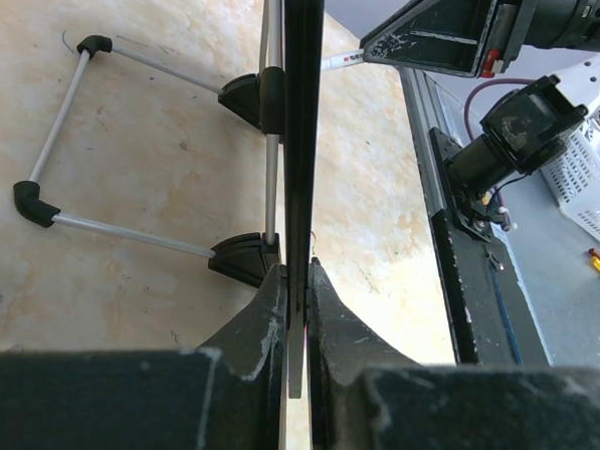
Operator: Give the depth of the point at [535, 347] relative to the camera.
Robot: That's 439 mm.
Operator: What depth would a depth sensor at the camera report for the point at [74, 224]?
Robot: The depth is 218 mm.
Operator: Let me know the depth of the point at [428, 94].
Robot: 711 mm, roughly.
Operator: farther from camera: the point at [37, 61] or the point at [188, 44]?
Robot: Farther: the point at [188, 44]
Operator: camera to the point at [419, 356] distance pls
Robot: About 329 mm from the camera.
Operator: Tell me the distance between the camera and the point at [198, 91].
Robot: Maybe 346 mm.
